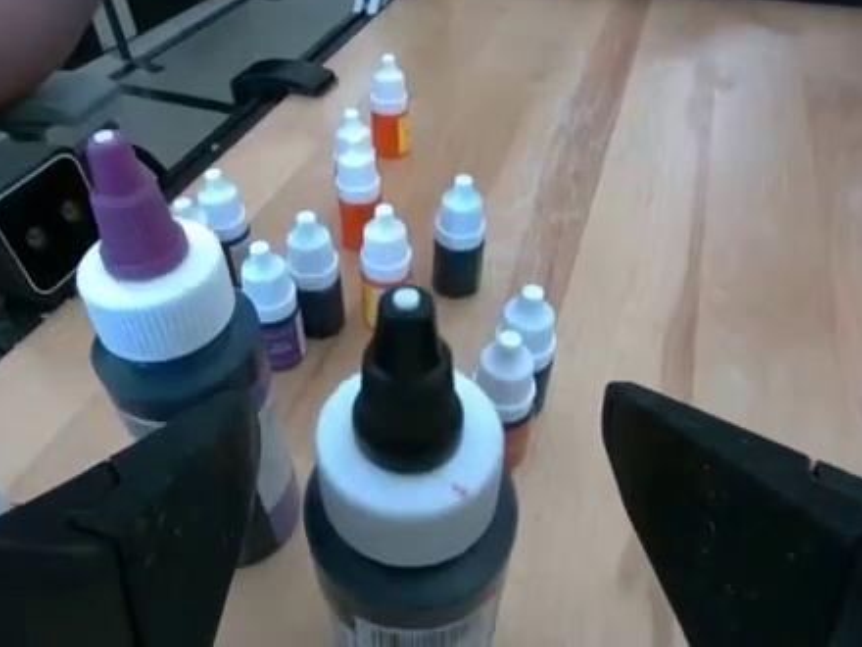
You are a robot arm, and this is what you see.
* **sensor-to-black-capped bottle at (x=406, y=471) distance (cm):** 9.0
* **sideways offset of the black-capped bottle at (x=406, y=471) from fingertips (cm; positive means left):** +0.6
